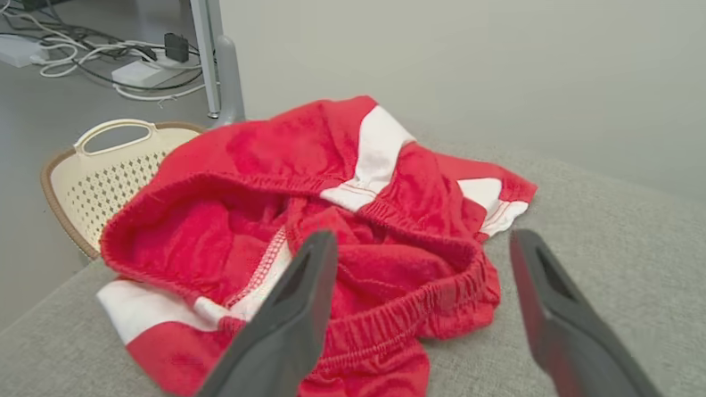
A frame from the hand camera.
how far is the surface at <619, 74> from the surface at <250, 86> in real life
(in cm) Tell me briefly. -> About 67.2 centimeters apart.
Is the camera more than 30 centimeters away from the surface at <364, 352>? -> No.
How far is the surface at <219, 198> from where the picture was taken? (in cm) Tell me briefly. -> 23.7 centimeters from the camera.
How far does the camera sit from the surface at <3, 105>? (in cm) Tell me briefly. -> 117.5 centimeters.
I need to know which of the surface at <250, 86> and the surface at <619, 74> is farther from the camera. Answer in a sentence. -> That would be the surface at <250, 86>.
